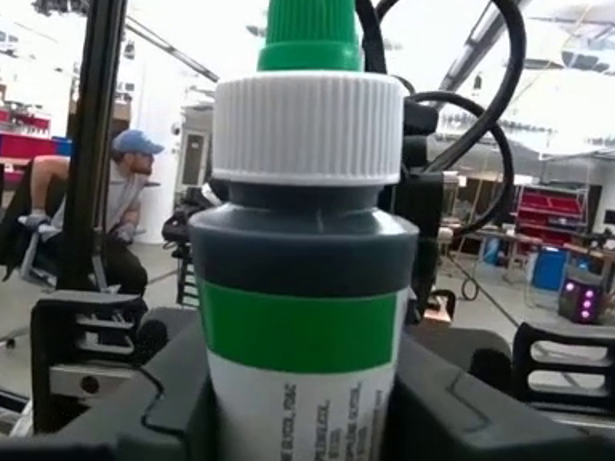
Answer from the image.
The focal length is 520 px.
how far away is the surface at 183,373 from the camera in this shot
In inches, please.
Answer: The surface at 183,373 sits about 2.8 inches away.
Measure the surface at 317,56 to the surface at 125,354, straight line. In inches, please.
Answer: 5.2 inches
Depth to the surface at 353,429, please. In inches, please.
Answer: It's roughly 2.7 inches from the lens.
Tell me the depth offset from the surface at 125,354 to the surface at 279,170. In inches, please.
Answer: Something like -4.0 inches.
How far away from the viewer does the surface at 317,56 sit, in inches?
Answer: 2.7 inches, roughly.
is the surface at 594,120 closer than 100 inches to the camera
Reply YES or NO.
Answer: NO
